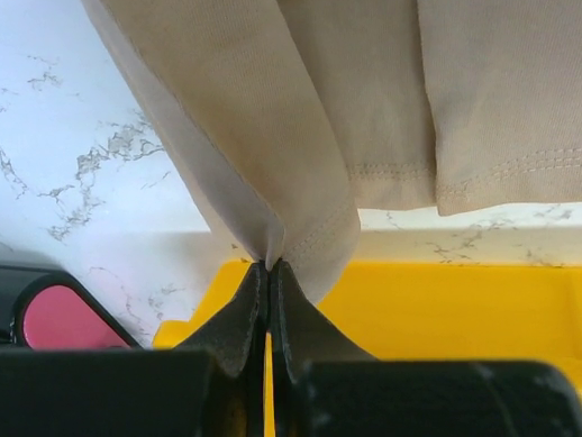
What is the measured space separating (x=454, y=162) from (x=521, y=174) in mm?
23

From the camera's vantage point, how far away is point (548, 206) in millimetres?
169

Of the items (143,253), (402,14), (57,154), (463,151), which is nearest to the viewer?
(402,14)

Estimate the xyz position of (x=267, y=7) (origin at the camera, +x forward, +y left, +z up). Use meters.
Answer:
(0.136, 0.007, 0.066)

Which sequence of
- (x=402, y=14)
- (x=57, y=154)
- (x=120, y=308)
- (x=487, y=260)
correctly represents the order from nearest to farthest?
(x=402, y=14) < (x=487, y=260) < (x=57, y=154) < (x=120, y=308)

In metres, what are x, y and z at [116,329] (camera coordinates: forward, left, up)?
(0.382, 0.154, -0.098)

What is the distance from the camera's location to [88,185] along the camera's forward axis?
24.5 cm

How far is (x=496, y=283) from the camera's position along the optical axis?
7.47 inches

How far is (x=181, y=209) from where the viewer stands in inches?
9.29

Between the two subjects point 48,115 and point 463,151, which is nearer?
point 463,151

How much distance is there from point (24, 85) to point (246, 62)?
0.125 meters

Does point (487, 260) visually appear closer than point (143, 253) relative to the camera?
Yes

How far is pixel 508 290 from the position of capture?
0.184 m

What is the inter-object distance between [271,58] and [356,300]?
0.375 feet

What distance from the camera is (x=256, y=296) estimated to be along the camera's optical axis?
11.0 cm

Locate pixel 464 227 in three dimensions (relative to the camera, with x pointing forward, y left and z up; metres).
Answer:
(0.188, -0.073, -0.004)

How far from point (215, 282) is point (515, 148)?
0.164 metres

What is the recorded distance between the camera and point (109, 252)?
0.294m

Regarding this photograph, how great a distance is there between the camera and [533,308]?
0.571 feet

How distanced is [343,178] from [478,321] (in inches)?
3.10

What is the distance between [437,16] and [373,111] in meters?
0.040

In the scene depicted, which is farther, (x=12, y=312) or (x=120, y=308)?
(x=120, y=308)

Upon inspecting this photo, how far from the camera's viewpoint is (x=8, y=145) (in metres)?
0.238
